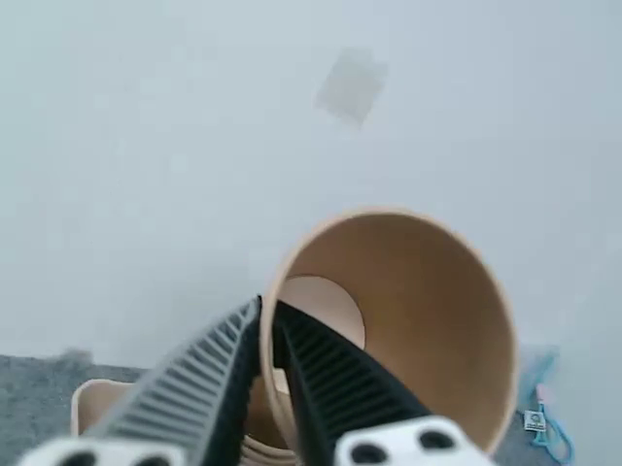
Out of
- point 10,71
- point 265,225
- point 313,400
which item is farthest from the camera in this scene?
point 265,225

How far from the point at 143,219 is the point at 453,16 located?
0.36 metres

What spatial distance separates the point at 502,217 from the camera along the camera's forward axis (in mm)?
531

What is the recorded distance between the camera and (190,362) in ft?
0.32

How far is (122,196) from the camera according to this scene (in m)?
0.42

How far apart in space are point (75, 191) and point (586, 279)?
2.098ft

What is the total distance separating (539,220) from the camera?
54.6 centimetres

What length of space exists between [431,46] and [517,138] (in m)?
0.15

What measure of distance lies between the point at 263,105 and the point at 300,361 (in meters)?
0.36

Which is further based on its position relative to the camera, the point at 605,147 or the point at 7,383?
the point at 605,147

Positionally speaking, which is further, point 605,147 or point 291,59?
point 605,147

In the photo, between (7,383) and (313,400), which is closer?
(313,400)

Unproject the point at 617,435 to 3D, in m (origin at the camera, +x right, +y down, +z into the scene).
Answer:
(0.386, 0.253, 0.549)

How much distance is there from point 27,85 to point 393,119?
0.33 metres

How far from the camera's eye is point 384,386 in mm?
89

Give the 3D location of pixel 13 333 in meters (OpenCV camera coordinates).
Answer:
(-0.299, 0.098, 0.440)

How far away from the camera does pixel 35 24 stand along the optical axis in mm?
348

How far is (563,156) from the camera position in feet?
1.70

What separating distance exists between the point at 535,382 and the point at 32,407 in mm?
636

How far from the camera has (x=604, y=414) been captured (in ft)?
1.86

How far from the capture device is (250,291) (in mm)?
490

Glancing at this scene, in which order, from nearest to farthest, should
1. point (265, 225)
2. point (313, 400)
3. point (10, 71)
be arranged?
point (313, 400) → point (10, 71) → point (265, 225)

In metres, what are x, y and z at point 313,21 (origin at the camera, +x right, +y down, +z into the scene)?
(0.002, -0.193, 0.397)
